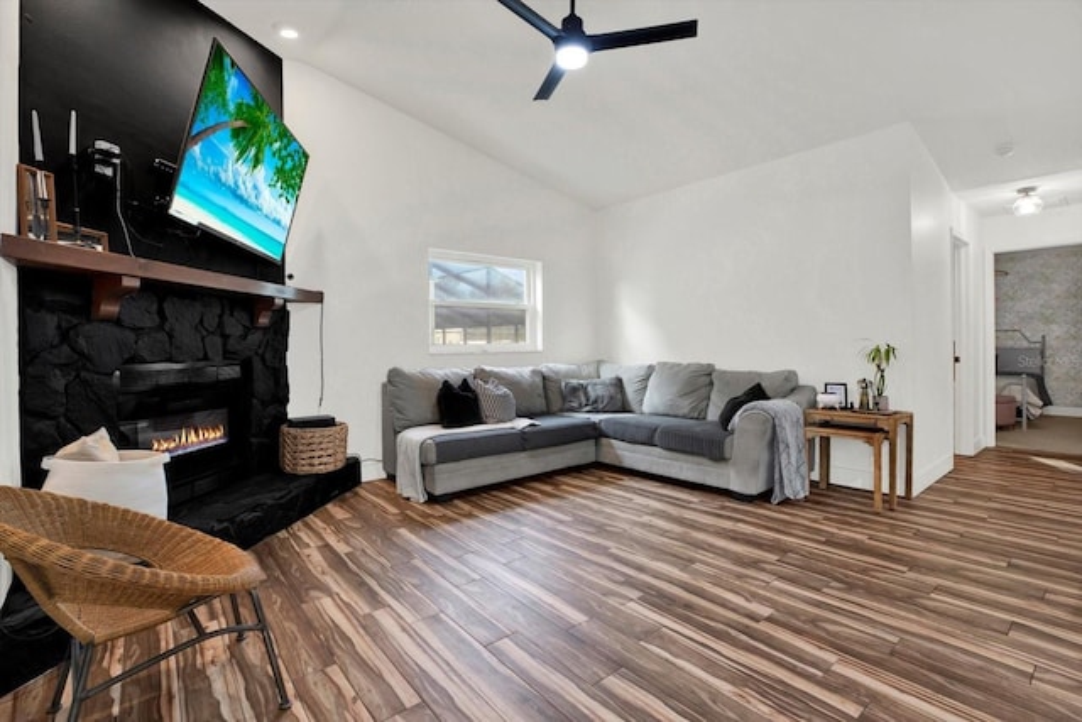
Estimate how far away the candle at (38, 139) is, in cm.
212.9
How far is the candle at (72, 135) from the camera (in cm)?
229.3
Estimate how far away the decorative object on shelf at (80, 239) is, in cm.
223.3
